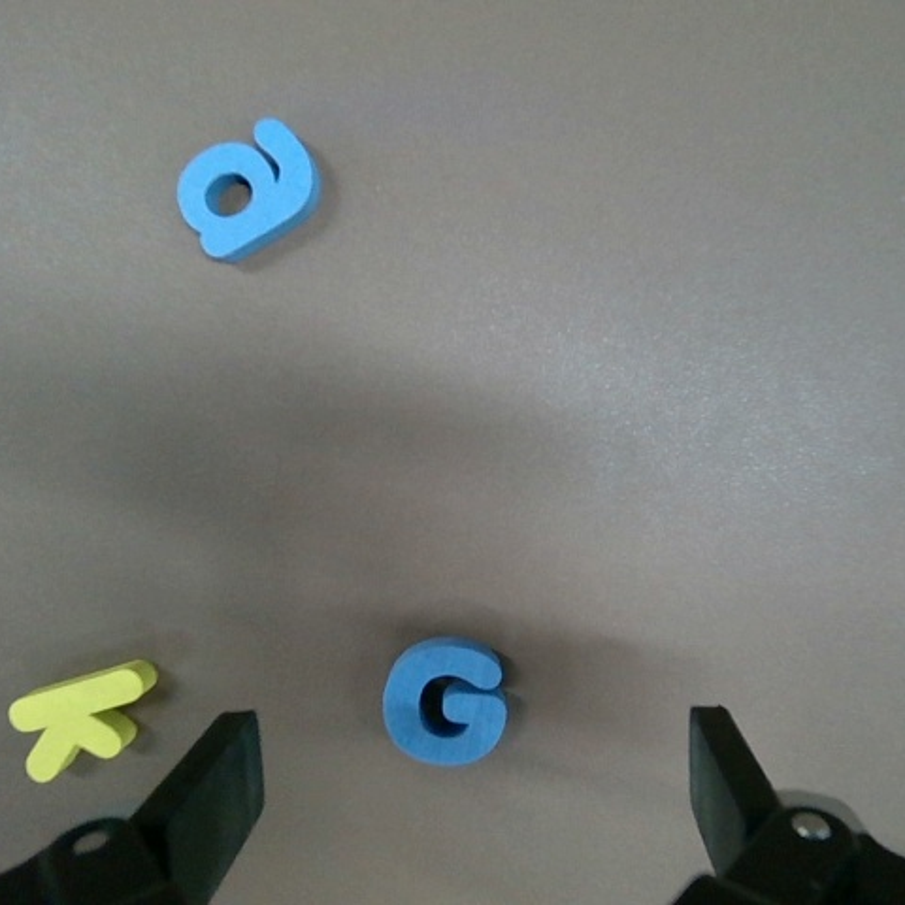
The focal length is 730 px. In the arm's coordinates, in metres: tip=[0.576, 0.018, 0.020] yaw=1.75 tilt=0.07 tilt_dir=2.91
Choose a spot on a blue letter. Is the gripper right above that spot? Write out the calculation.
Blue letter: at (442, 698)
Where the gripper would land: (478, 689)
Error right in the picture ≈ -0.010 m
Error up in the picture ≈ -0.003 m
Picture right, in the arm's axes = (cos(yaw), sin(yaw)) = (cos(1.75), sin(1.75)) = (-0.178, 0.984)
Picture up, in the arm's axes = (-sin(yaw), cos(yaw)) = (-0.984, -0.178)
Move = error right · picture right + error up · picture up = -0.010 · (-0.178, 0.984) + (-0.003) · (-0.984, -0.178) = (0.005, -0.009) m
Target = tip + move = (0.576, 0.018) + (0.005, -0.009) = (0.581, 0.009) m
Length of the move = √(0.005² + (-0.009)²) = 0.010 m
Lined up (within 0.02 m)? 0.010 < 0.02, so yes
